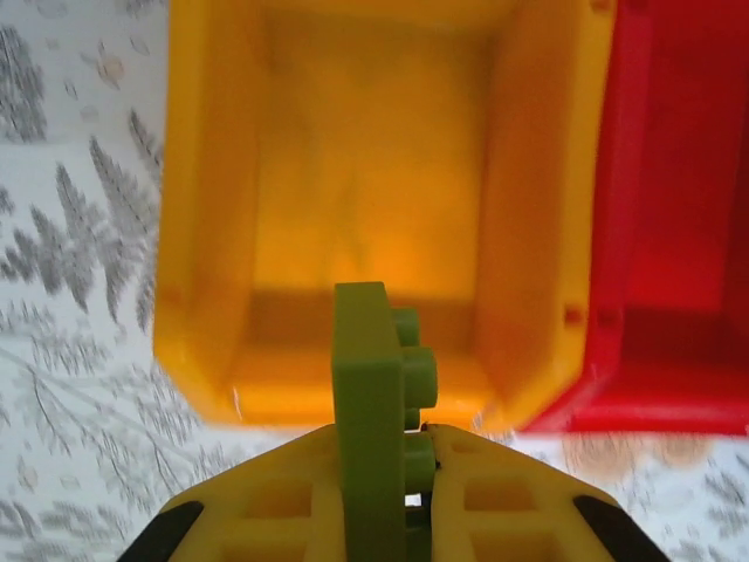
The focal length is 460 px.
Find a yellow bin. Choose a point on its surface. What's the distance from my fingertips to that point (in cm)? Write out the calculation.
Where the fingertips would meet: at (387, 448), depth ≈ 9.4 cm
Yellow bin: at (402, 143), depth ≈ 19.7 cm
Ahead = object depth − fingertip depth = 19.7 − 9.4 = 10.3 cm
Right of the fingertips ≈ 0.8 cm
Down from the fingertips ≈ -9.4 cm
Distance = √(ahead² + right² + down²) = √(10.3² + 0.8² + (-9.4)²) = 14.0 cm
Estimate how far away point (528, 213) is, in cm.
14.9
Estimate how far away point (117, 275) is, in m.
0.194
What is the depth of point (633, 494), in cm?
22.2
